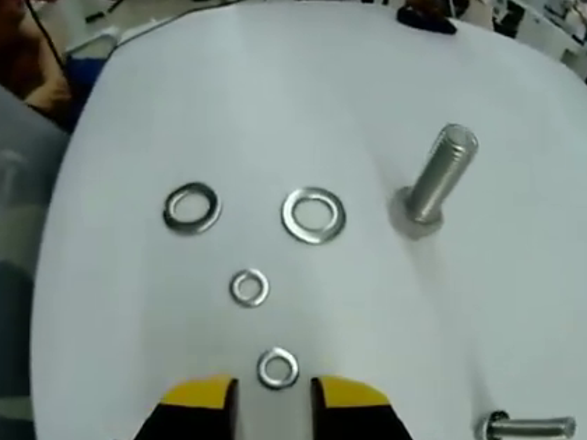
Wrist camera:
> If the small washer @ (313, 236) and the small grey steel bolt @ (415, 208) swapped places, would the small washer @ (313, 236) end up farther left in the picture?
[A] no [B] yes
[A] no
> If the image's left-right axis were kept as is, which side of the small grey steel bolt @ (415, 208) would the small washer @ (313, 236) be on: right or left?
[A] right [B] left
[B] left
